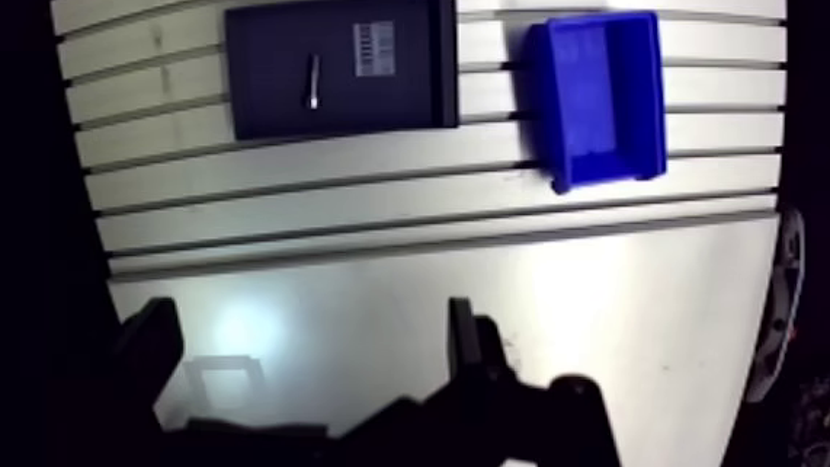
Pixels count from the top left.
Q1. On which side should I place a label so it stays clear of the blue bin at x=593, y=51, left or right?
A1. left

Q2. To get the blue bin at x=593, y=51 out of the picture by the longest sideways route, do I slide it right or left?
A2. left

